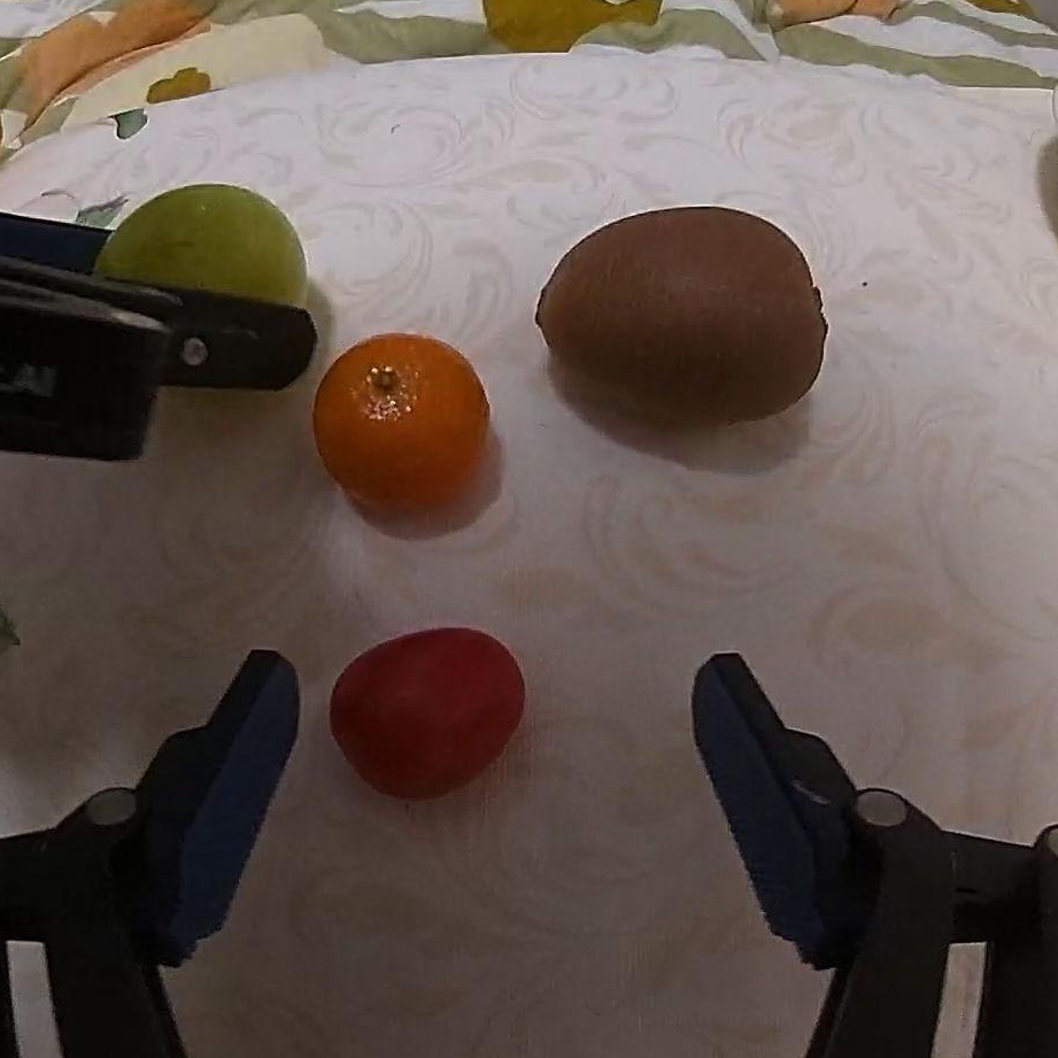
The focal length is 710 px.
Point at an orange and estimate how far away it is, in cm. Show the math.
Position in the image: (403, 410)
Edges: (400, 334), (400, 510)
Apparent size = 510 − 334 = 176 px
Real size ≈ 3.6 cm
Distance from the camera = focal length × real size ÷ apparent size = 710 × 3.6 ÷ 176 = 14.5 cm
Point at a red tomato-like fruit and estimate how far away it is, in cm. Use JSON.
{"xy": [422, 710], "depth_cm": 11.4}
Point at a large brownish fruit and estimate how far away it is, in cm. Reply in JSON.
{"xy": [684, 316], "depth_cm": 13.3}
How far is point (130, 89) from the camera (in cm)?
55.0
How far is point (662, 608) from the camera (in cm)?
14.2
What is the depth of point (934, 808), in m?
0.114
